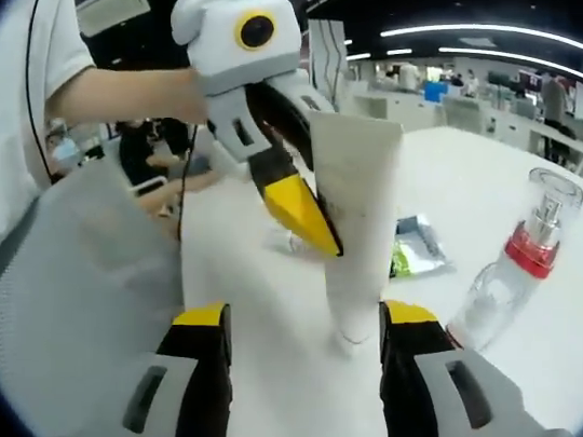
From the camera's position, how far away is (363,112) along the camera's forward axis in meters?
3.10

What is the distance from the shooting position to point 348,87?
10.455 feet

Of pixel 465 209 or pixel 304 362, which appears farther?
pixel 465 209

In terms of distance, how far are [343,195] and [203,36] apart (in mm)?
126

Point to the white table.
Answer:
(567,377)

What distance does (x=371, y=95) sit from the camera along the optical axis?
2.85 meters

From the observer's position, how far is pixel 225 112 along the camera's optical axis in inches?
5.30

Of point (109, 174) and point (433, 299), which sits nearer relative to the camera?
point (433, 299)

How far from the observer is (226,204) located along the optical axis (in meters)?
0.47

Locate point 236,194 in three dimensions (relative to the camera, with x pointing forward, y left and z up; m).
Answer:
(0.499, 0.122, 0.052)

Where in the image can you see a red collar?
(531, 251)

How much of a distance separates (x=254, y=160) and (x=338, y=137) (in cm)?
5.1

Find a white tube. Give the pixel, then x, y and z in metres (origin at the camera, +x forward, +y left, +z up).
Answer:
(357,204), at (0.099, -0.029, 0.006)

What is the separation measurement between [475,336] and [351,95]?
3739 mm

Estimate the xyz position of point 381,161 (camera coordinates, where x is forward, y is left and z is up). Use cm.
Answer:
(8.3, -3.5, 2.2)

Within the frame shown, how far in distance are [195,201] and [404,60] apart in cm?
560.3

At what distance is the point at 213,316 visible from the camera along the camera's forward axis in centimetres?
9.3

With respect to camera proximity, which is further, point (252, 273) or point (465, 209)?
point (465, 209)

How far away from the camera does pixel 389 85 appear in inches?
149.55

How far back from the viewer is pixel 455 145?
2.029ft
